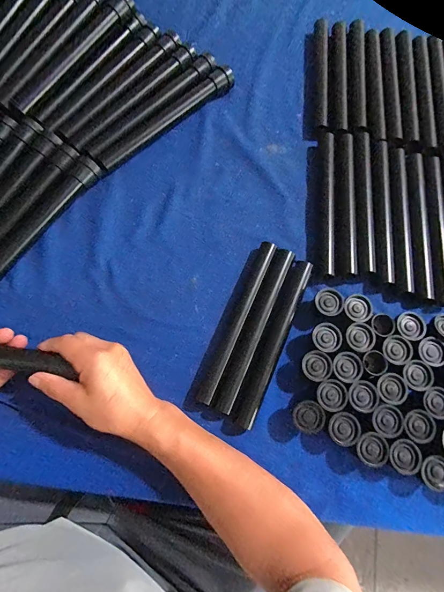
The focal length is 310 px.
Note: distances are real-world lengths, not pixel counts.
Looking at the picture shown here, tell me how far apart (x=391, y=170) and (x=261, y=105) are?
223mm

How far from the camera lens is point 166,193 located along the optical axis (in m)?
0.45

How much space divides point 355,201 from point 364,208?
0.02 meters

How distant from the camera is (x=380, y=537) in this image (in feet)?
3.06

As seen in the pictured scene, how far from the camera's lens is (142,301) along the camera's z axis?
0.41 metres

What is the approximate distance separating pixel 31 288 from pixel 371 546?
1.15m

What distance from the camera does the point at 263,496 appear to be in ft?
1.00

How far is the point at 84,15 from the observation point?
46.8 centimetres

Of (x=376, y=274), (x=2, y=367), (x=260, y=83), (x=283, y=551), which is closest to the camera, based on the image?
(x=283, y=551)

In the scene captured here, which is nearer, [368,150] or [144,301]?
[144,301]

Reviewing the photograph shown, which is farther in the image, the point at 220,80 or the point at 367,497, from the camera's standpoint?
the point at 220,80

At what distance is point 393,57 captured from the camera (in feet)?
1.65

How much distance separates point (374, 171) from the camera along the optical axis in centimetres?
45.2

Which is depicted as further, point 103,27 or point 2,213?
point 103,27

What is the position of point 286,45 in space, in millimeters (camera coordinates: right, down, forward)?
(109, -425, 532)

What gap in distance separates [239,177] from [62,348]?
0.33 meters

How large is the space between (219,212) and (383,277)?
24.1cm

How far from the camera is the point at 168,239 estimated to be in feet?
1.44

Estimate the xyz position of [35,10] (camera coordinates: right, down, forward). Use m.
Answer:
(-0.280, -0.427, 0.470)

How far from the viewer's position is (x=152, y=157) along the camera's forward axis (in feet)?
1.53

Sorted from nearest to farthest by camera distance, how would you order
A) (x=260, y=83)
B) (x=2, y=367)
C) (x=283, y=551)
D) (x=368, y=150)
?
(x=283, y=551), (x=2, y=367), (x=368, y=150), (x=260, y=83)

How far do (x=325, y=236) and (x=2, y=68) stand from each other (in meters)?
0.51

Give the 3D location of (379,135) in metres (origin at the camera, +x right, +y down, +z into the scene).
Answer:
(0.232, -0.237, 0.462)
